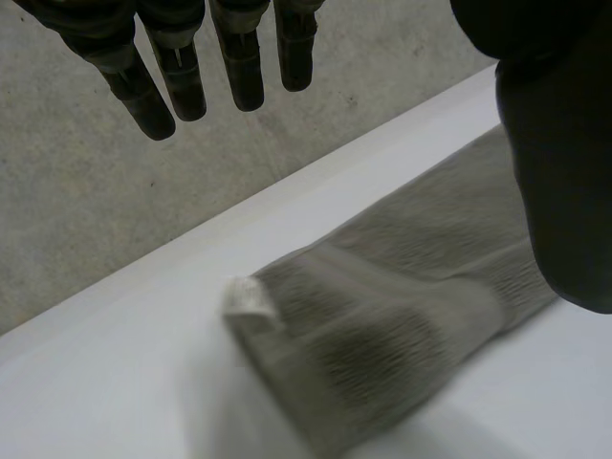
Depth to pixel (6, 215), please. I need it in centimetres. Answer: 54.4 cm
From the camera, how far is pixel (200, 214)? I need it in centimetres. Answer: 67.1 cm
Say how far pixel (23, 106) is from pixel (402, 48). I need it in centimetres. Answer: 70.0 cm
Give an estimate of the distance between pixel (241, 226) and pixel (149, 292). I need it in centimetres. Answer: 16.1 cm
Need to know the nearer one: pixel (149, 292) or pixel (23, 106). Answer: pixel (149, 292)
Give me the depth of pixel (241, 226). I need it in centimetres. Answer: 55.2 cm
